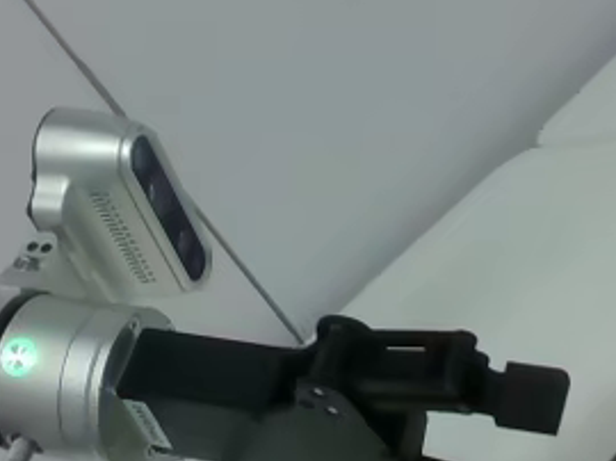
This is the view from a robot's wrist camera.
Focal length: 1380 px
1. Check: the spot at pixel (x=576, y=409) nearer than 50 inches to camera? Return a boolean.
True
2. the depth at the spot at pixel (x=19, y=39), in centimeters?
Approximately 86.0 centimeters.
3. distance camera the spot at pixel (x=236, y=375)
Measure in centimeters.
Around 49.0 centimeters.
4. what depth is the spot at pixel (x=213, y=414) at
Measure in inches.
19.2 inches, roughly.
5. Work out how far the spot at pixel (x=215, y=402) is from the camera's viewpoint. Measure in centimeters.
Maybe 48.5 centimeters.
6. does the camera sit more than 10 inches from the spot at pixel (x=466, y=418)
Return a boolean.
True
